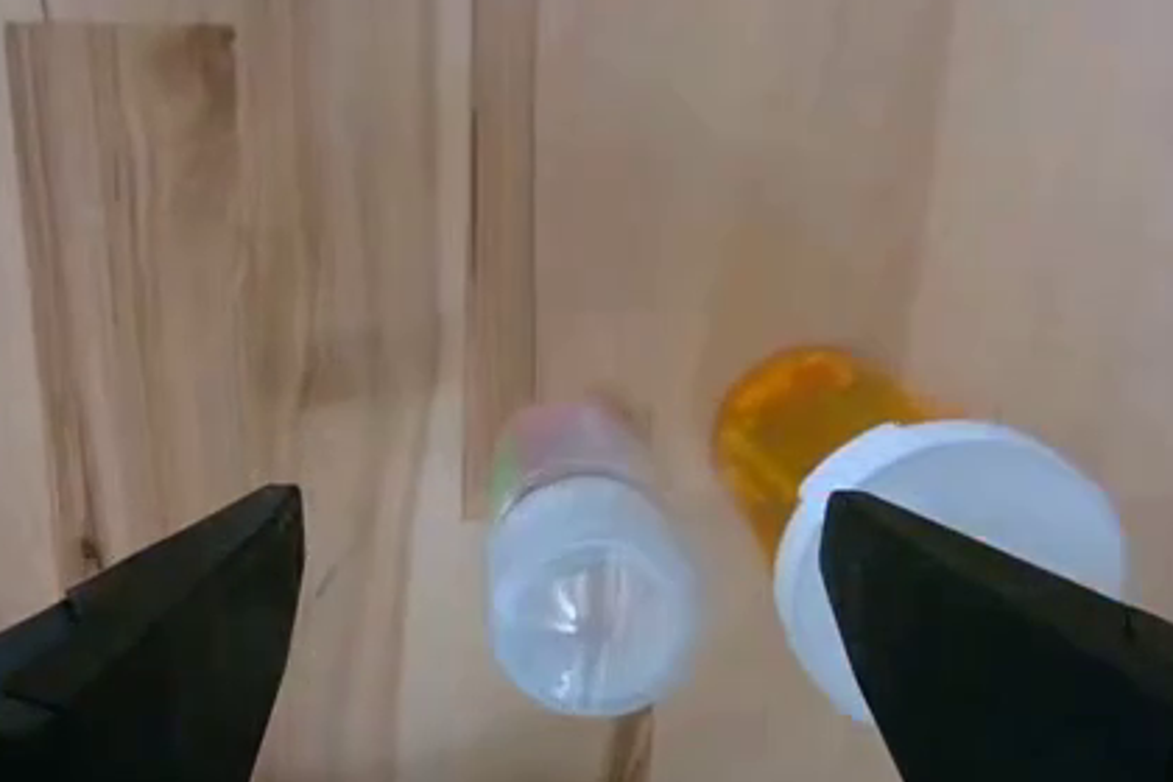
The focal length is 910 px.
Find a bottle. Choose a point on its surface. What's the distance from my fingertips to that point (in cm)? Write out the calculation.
Where the fingertips would meet: at (584, 535), depth ≈ 11.0 cm
Bottle: at (590, 565), depth ≈ 17.3 cm
Ahead = object depth − fingertip depth = 17.3 − 11.0 = 6.3 cm
Right of the fingertips ≈ 0.7 cm
Down from the fingertips ≈ 1.7 cm
Distance = √(ahead² + right² + down²) = √(6.3² + 0.7² + 1.7²) = 6.6 cm
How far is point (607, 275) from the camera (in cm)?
18.0
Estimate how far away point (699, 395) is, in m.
0.19
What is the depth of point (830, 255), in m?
0.18
